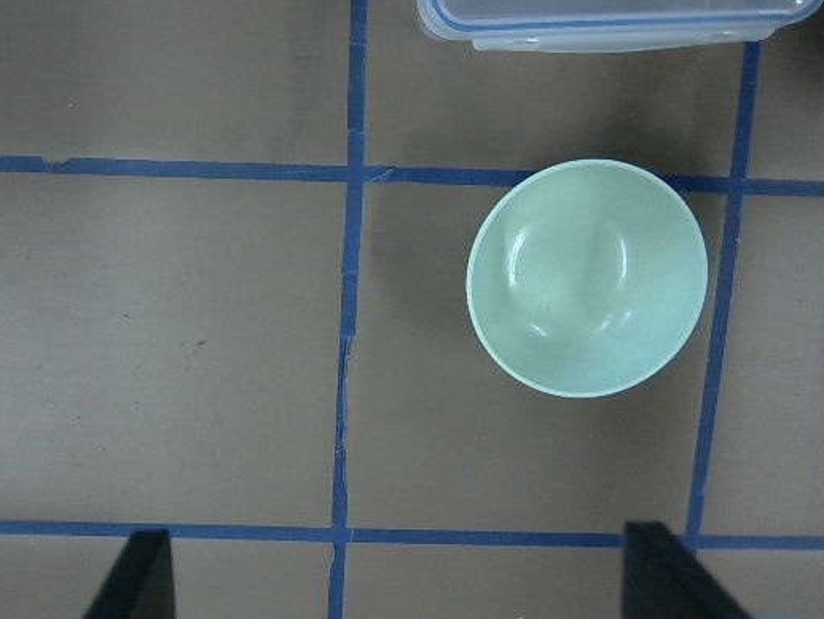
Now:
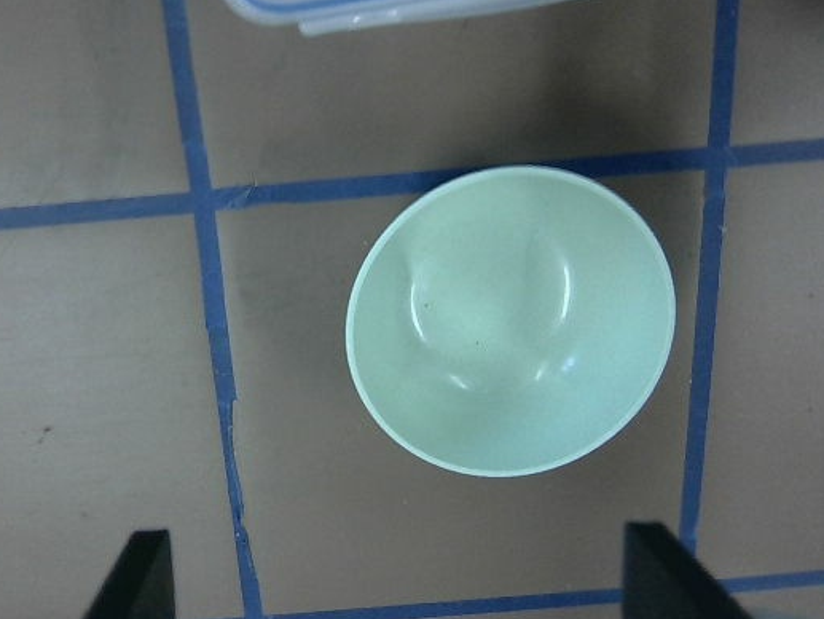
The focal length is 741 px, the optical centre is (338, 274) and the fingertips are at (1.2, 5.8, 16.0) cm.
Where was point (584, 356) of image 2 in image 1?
[632, 320]
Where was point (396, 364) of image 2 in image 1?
[490, 313]
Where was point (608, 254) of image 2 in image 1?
[658, 240]
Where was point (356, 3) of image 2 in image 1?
[514, 31]
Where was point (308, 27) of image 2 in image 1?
[478, 44]
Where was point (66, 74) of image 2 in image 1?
[271, 68]
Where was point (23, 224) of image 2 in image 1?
[217, 175]
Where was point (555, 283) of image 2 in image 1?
[613, 265]
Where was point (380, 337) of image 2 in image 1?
[483, 289]
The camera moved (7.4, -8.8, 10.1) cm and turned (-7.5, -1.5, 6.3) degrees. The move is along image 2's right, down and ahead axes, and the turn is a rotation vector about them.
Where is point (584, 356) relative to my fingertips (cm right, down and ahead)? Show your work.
Same point in image 1: (632, 320)
Lens distortion: small
With the camera's turn undone = (632, 320) rotated by (7.5, 1.5, -6.3) degrees = (654, 189)
Disparity in y = 189 - 356 = -167 px
Pixels from centre = 189 - 274 = -85 px
Depth = (focal length * move down - pixels from centre * move ahead) / disparity = (741 * (-8.8) - (-85) * 10.1) / (-167) = (-6520.8 - (-858.5)) / (-167) = -5662.3 / (-167) = 33.9 cm
Right of the camera = (x - centre x) * depth / focal length = (584 - 338) * 33.9 / 741 = 11.3 cm
Down from the camera = (y - centre y) * depth / focal length = (356 - 274) * 33.9 / 741 = 3.8 cm
Offset = (right, down, depth) - fingertips = (11.3, 3.8, 33.9) - (1.2, 5.8, 16.0) = (10.1, -2.0, 17.9) cm
Would the fingertips close on that exact spot? no
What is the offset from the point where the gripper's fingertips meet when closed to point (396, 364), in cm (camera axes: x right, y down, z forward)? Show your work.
Same point in image 1: (490, 313)
Lens distortion: small
With the camera's turn undone = (490, 313) rotated by (7.5, 1.5, -6.3) degrees = (509, 198)
Disparity in y = 198 - 364 = -166 px
Pixels from centre = 198 - 274 = -76 px
Depth = (focal length * move down - pixels from centre * move ahead) / disparity = (741 * (-8.8) - (-76) * 10.1) / (-166) = (-6520.8 - (-767.6)) / (-166) = -5753.2 / (-166) = 34.7 cm
Right of the camera = (x - centre x) * depth / focal length = (396 - 338) * 34.7 / 741 = 2.7 cm
Down from the camera = (y - centre y) * depth / focal length = (364 - 274) * 34.7 / 741 = 4.2 cm
Offset = (right, down, depth) - fingertips = (2.7, 4.2, 34.7) - (1.2, 5.8, 16.0) = (1.5, -1.6, 18.7) cm
Would the fingertips close on that exact spot? no
